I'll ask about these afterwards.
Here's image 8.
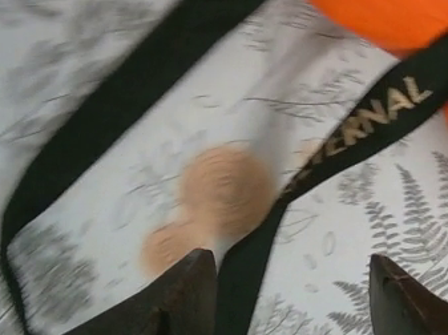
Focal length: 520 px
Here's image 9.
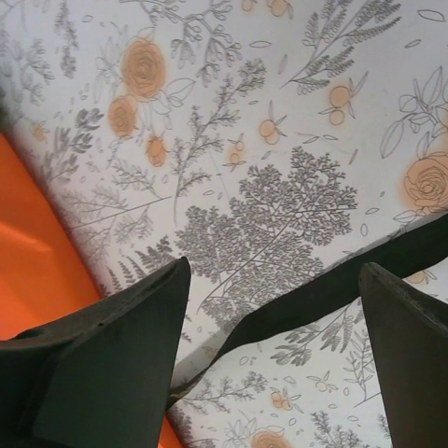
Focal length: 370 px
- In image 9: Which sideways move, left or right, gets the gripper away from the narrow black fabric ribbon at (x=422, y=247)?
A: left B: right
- A: left
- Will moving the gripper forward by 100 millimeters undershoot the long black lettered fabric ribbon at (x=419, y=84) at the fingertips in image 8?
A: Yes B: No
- B: No
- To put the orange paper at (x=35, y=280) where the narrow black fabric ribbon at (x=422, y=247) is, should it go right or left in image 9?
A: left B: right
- B: right
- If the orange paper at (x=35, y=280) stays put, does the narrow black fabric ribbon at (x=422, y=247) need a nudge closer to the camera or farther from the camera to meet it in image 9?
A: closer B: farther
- B: farther
